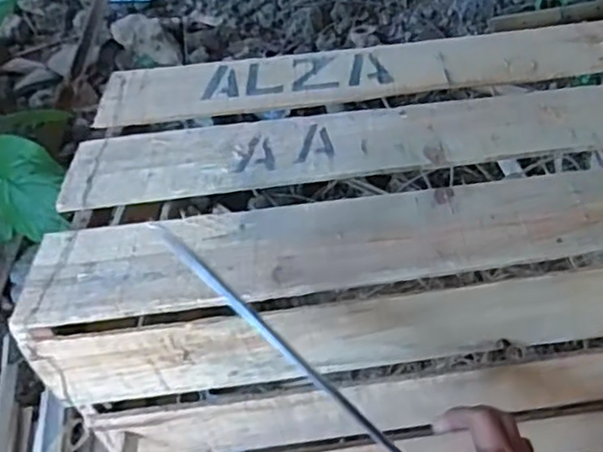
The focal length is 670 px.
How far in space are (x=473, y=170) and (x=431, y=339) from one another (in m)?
0.64

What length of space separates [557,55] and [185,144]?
0.40 metres

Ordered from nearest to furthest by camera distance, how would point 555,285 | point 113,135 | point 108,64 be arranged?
point 555,285 < point 113,135 < point 108,64

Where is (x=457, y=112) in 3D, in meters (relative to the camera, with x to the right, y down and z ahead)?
(0.153, -0.111, 0.632)

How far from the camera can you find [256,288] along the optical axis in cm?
54.0

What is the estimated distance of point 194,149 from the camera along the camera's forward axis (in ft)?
2.18

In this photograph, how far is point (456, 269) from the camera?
516 mm

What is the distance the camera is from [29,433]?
91.6 cm

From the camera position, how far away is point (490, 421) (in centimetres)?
51.7

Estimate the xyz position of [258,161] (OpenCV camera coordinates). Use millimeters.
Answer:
(-37, -61, 637)

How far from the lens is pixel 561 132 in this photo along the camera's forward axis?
592mm

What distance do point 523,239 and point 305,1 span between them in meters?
1.14

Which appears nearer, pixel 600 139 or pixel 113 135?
pixel 600 139

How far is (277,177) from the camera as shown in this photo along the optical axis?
2.039 ft

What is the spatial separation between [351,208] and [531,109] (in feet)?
0.68

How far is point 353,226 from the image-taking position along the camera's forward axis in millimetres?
561

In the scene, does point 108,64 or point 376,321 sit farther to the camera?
point 108,64

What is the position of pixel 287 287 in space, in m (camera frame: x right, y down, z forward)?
(-0.008, 0.047, 0.537)

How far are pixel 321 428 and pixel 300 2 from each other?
1101mm

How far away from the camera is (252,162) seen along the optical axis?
0.64 metres

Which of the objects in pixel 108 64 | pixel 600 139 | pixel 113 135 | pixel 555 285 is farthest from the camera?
pixel 108 64

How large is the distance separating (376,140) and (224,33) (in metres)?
0.96
